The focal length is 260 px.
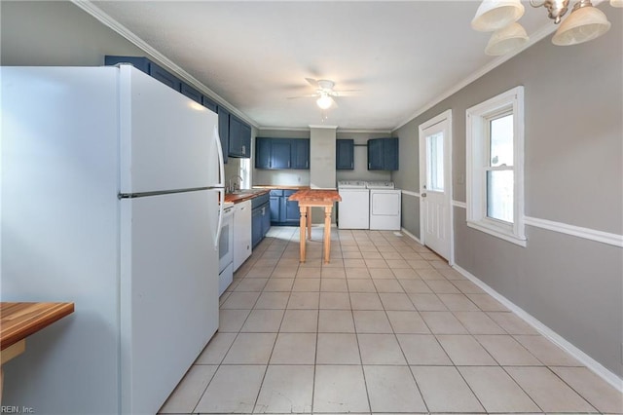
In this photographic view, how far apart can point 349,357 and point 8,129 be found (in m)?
2.02

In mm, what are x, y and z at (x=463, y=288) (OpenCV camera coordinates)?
(1583, 845, 2729)

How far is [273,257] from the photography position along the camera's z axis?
381 centimetres

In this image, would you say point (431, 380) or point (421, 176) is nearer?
point (431, 380)

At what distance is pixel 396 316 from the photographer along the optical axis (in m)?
2.20

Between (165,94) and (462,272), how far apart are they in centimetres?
337

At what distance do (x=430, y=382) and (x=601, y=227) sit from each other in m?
1.34

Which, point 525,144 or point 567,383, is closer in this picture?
point 567,383

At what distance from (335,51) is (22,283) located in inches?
101

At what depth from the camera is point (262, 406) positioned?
1322 mm

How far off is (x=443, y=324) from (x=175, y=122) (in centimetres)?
232

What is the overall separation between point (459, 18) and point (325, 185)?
4436mm

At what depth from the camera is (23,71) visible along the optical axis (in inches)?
40.0

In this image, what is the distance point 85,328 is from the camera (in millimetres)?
1049

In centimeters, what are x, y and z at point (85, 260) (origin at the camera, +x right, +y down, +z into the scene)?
(-90, 21, 105)

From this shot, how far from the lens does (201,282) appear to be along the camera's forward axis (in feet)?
5.40

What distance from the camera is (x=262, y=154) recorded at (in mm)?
6117

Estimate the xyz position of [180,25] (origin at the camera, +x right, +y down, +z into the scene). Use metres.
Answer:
(-0.99, -1.38, 1.99)

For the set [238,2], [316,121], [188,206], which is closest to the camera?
[188,206]

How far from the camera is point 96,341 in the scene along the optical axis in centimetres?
105

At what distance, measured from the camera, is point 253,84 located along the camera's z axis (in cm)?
329

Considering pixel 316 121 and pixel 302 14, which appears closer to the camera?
pixel 302 14

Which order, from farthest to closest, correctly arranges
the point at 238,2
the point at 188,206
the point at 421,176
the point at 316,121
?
the point at 316,121 > the point at 421,176 > the point at 238,2 > the point at 188,206
